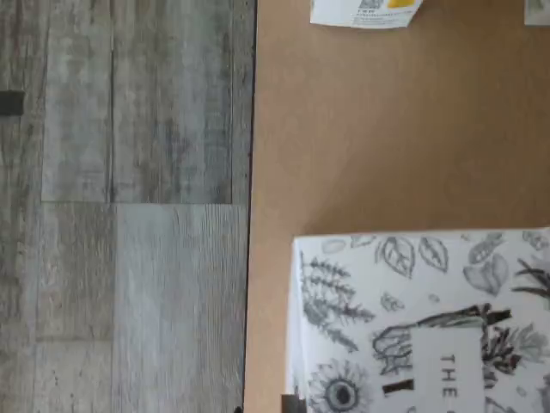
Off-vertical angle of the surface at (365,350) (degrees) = 81
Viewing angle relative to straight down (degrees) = 4
